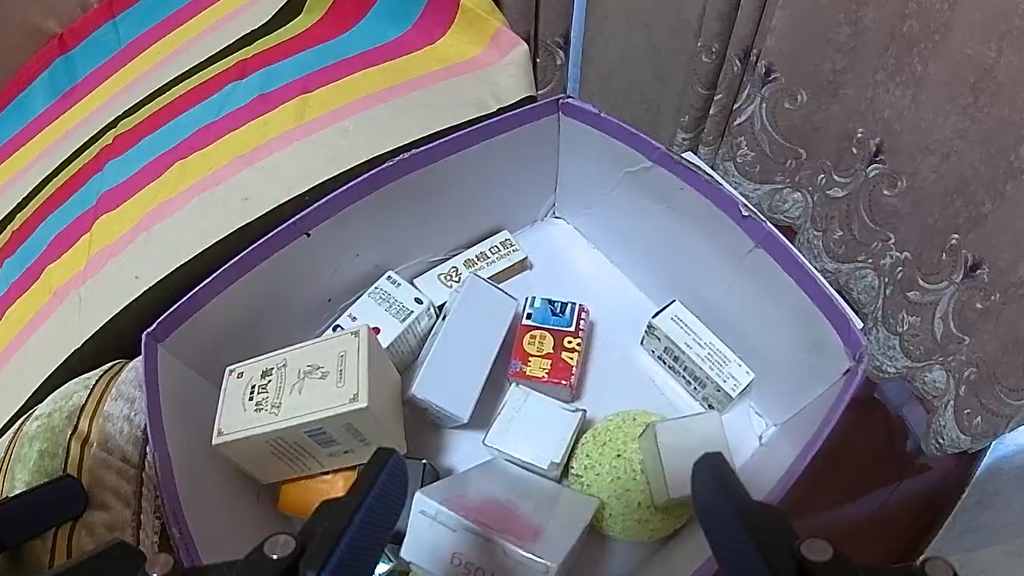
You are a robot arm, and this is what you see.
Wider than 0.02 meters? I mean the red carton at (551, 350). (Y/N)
Y

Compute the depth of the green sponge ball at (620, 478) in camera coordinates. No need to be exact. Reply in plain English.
About 0.25 meters from the camera.

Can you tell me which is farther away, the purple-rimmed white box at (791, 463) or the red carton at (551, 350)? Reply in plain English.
That would be the red carton.

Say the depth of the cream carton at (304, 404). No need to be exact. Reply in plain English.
Roughly 0.19 meters from the viewpoint.

